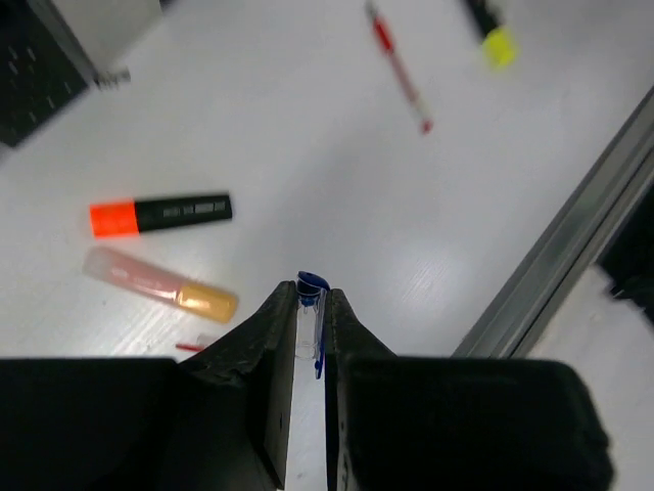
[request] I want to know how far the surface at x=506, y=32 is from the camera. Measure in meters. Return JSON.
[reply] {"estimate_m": 0.421}
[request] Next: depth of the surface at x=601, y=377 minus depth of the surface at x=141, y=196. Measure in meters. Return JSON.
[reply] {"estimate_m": 0.100}
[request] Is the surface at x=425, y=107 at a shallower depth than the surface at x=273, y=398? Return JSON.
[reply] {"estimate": false}
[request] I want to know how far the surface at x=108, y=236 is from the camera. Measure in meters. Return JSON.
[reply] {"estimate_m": 0.305}
